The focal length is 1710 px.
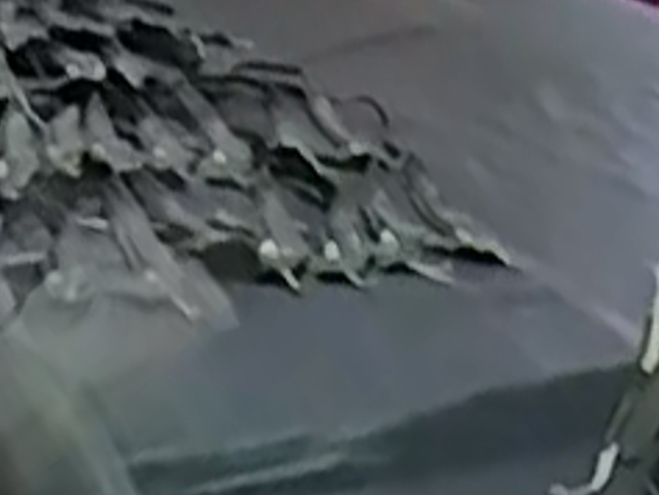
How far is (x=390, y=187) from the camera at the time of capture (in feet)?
4.171

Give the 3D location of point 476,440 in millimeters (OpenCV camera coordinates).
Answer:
(74, 97, 853)

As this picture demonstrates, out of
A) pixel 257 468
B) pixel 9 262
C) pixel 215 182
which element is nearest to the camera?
pixel 257 468

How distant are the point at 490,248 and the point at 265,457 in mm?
376

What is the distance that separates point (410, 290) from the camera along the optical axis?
3.637 feet

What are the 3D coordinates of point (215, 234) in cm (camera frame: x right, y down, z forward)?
(-7.7, -0.8, 116.7)

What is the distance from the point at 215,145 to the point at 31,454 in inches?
38.83

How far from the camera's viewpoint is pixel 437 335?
1.033 m

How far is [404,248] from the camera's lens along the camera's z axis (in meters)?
1.158

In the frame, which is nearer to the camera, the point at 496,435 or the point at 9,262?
the point at 496,435

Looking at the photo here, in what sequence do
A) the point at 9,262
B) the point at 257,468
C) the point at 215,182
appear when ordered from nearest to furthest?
the point at 257,468 → the point at 9,262 → the point at 215,182

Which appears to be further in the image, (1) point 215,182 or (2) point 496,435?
(1) point 215,182

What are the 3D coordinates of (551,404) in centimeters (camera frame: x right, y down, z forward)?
(11.6, 8.2, 88.8)

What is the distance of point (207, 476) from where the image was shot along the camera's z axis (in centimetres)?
79.3

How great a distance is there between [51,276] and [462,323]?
251 mm

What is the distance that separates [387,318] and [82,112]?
1.414 feet

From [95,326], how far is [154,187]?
0.961ft

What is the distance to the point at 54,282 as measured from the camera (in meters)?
1.033

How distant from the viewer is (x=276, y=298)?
1.089m

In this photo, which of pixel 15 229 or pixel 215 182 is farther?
pixel 215 182

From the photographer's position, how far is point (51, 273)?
3.445 ft

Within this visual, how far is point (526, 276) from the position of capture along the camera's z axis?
112.5 cm

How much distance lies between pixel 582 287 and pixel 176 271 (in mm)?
264
